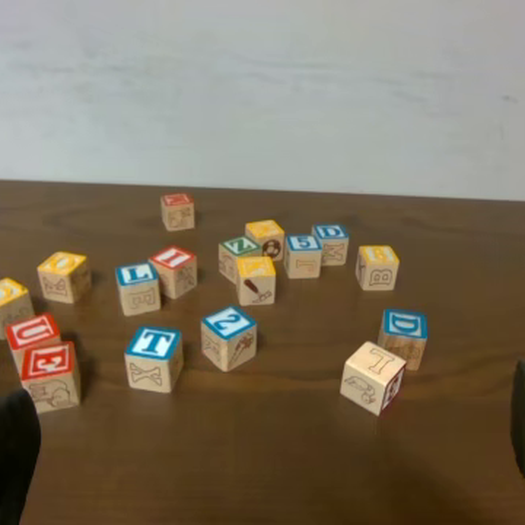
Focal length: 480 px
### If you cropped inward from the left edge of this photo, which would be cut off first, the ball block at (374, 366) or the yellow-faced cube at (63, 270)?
the yellow-faced cube

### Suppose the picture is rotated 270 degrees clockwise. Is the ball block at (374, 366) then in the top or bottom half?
top

